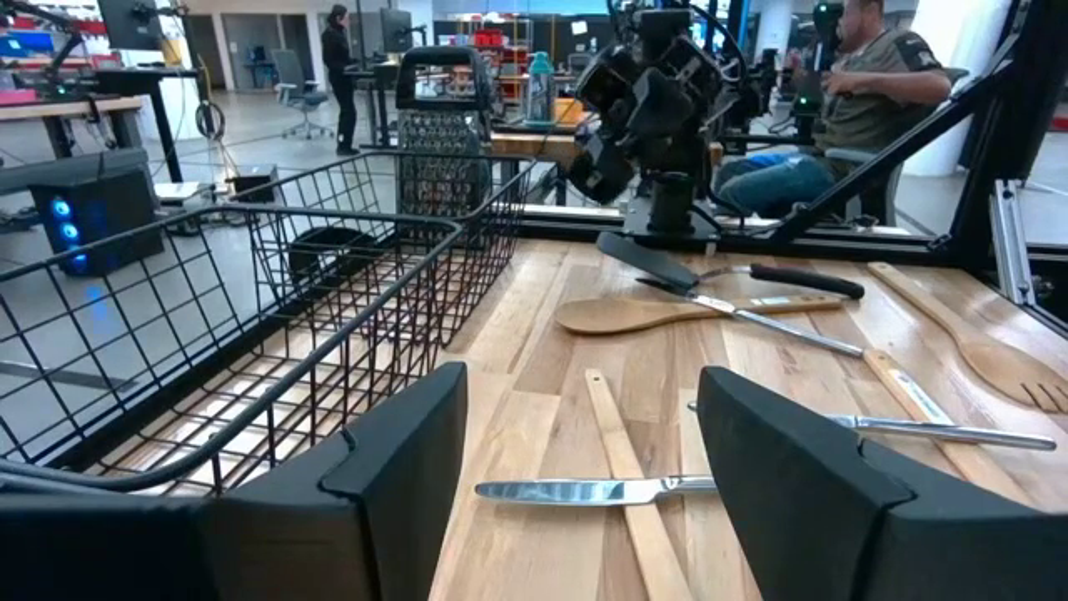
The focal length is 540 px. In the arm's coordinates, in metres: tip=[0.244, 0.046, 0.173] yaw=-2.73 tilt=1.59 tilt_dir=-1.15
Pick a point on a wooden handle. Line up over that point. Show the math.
Wooden handle: at (658, 561)
Where the gripper would land: below the image
Offset right in the image ≈ 0.050 m
Offset up in the image ≈ 0.118 m
Image right, in the arm's axes = (cos(yaw), sin(yaw)) = (cos(-2.73), sin(-2.73)) = (-0.916, -0.400)
Image up, in the arm's axes = (-sin(yaw), cos(yaw)) = (0.400, -0.916)
Move = offset right · image right + offset up · image up = 0.050 · (-0.916, -0.400) + 0.118 · (0.400, -0.916) = (0.001, -0.128) m
Target = tip + move = (0.244, 0.046) + (0.001, -0.128) = (0.245, -0.082) m
Distance to move = √(0.001² + (-0.128)²) = 0.128 m
Lined up to begin with (within 0.02 m)? 0.128 ≥ 0.02, so no
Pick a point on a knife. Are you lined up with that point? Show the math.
Knife: at (564, 493)
Where the gripper would land: below the image
Offset right in the image ≈ 0.005 m
Offset up in the image ≈ 0.161 m
Image right, in the arm's axes = (cos(yaw), sin(yaw)) = (cos(-2.73), sin(-2.73)) = (-0.916, -0.400)
Image up, in the arm's axes = (-sin(yaw), cos(yaw)) = (0.400, -0.916)
Move = offset right · image right + offset up · image up = 0.005 · (-0.916, -0.400) + 0.161 · (0.400, -0.916) = (0.060, -0.149) m
Target = tip + move = (0.244, 0.046) + (0.060, -0.149) = (0.304, -0.103) m
Distance to move = √(0.060² + (-0.149)²) = 0.161 m
Lined up (within 0.02 m)? 0.161 ≥ 0.02, so no
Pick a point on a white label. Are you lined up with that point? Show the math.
White label: at (937, 416)
Where the gripper would land: below the image
Offset right in the image ≈ 0.274 m
Offset up in the image ≈ 0.240 m
Image right, in the arm's axes = (cos(yaw), sin(yaw)) = (cos(-2.73), sin(-2.73)) = (-0.916, -0.400)
Image up, in the arm's axes = (-sin(yaw), cos(yaw)) = (0.400, -0.916)
Move = offset right · image right + offset up · image up = 0.274 · (-0.916, -0.400) + 0.240 · (0.400, -0.916) = (-0.155, -0.329) m
Target = tip + move = (0.244, 0.046) + (-0.155, -0.329) = (0.089, -0.283) m
Distance to move = √((-0.155)² + (-0.329)²) = 0.364 m
Lined up (within 0.02 m)? 0.364 ≥ 0.02, so no
